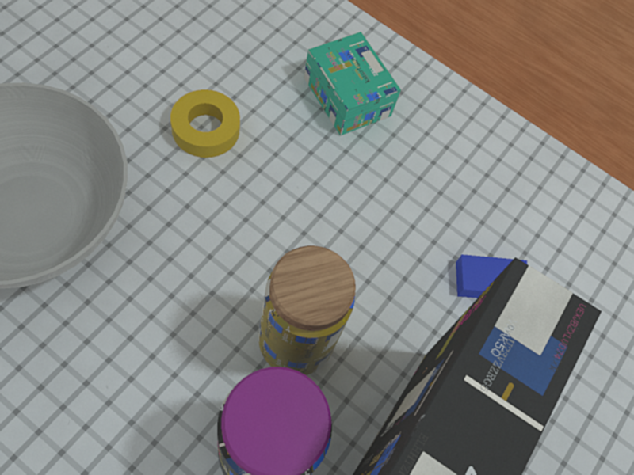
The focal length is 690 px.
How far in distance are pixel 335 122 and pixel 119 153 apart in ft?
0.682

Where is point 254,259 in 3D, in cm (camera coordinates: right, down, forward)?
(-5.4, 1.9, 59.5)

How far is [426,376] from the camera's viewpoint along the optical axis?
45.4cm

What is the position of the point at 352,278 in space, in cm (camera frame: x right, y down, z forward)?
(2.4, 2.7, 45.9)

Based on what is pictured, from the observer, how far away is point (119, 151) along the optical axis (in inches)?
22.02

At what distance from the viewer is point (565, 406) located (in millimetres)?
570

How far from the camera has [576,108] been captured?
102.2 centimetres

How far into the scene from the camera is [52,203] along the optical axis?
59.0 cm

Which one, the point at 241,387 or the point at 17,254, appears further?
the point at 17,254

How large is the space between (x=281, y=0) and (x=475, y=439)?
532 mm

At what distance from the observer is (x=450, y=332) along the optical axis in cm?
49.0

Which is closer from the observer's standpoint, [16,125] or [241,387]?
[241,387]

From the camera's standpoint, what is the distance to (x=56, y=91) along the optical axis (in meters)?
0.570

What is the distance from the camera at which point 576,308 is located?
389mm

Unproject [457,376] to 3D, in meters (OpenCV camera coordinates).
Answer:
(0.074, 0.073, 0.362)

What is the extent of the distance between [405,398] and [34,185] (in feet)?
1.185

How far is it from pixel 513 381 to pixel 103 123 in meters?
0.385

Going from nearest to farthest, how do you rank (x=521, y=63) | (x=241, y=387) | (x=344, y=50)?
(x=241, y=387) < (x=344, y=50) < (x=521, y=63)

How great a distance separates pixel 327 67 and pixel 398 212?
0.150 m

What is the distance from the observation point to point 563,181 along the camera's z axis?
670 millimetres

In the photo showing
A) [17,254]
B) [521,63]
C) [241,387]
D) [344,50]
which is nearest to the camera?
[241,387]

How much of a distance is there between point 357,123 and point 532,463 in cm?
33.6
